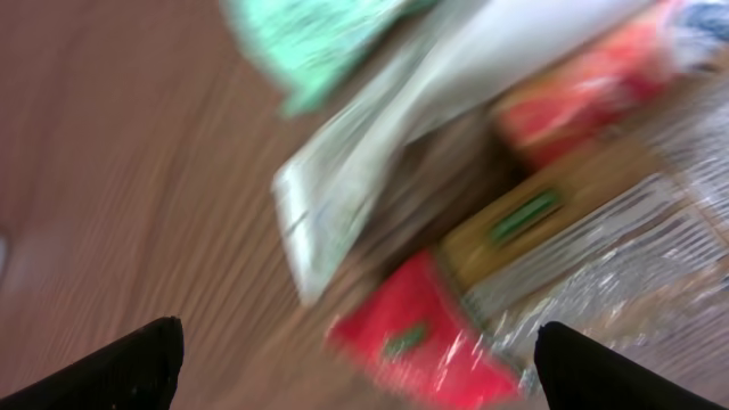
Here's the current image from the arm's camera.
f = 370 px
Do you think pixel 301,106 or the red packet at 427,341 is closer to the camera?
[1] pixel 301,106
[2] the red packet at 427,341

2

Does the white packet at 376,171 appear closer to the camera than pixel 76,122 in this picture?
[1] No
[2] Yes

2

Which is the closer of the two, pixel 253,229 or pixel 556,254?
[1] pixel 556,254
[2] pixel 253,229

1

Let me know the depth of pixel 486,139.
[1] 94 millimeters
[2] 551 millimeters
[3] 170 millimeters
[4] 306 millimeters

3

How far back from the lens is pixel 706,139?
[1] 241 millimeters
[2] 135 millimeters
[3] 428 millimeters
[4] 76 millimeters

2

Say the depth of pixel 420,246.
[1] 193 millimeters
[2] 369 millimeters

1

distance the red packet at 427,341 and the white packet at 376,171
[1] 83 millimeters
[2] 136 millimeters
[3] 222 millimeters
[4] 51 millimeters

1

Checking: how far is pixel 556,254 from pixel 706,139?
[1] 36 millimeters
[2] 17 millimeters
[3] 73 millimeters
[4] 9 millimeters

3

